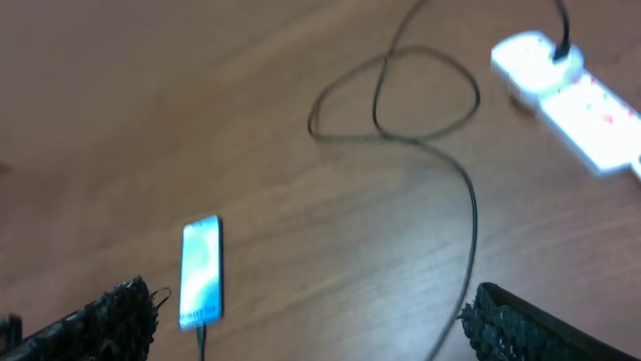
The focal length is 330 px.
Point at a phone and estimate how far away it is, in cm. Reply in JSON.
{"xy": [201, 276], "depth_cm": 49.0}
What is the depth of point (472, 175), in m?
0.40
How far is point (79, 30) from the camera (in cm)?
64.1
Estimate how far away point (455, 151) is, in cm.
42.3
